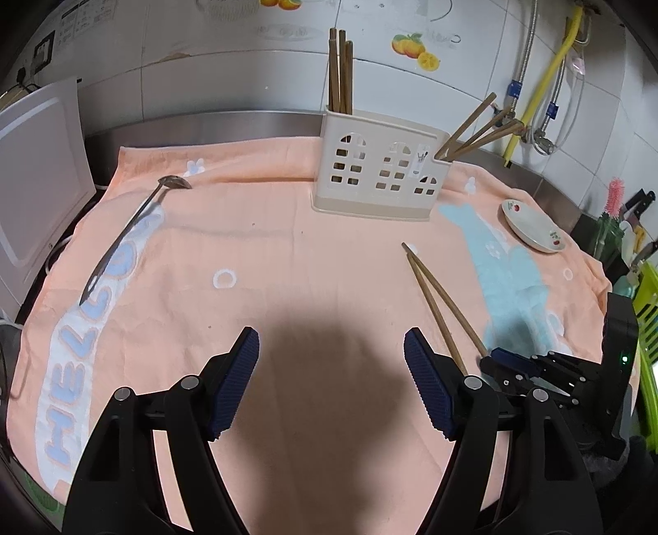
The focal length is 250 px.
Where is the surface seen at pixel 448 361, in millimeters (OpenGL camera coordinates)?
(45, -37, -85)

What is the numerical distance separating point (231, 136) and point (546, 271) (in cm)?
61.9

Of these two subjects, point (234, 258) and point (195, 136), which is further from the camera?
point (195, 136)

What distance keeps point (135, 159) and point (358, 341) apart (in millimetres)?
461

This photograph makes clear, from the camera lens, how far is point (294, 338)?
0.21 metres

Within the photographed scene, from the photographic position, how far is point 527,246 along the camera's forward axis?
0.41 m

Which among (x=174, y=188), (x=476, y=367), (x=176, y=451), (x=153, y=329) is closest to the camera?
(x=176, y=451)

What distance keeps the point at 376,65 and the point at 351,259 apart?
0.34m

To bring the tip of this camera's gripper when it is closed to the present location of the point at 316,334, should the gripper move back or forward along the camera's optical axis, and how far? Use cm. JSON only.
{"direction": "forward", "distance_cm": 8.7}

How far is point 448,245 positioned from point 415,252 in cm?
7.1

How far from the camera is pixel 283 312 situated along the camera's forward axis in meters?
0.23

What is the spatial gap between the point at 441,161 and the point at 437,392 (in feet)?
1.08

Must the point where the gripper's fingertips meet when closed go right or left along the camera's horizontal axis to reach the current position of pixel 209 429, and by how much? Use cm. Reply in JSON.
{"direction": "left", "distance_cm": 3.6}

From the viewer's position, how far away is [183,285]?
22.5 centimetres

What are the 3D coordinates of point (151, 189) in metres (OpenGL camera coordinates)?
(-0.276, 0.116, -0.304)

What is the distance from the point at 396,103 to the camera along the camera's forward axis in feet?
1.25

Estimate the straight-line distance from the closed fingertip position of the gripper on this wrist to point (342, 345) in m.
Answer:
0.09

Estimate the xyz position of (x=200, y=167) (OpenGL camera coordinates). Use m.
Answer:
(-0.223, 0.168, -0.369)

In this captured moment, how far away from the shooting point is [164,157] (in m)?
0.34

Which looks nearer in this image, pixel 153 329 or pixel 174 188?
pixel 153 329

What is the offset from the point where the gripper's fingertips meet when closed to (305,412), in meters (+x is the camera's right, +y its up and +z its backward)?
(-0.019, -0.075, -0.036)

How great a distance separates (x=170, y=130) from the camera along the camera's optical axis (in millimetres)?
320

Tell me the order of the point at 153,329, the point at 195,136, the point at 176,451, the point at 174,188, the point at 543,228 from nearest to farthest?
the point at 176,451 < the point at 153,329 < the point at 174,188 < the point at 195,136 < the point at 543,228

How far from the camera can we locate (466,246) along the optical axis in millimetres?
363

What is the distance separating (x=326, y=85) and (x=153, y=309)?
408 mm

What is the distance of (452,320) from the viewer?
252mm

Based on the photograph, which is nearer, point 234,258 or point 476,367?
point 476,367
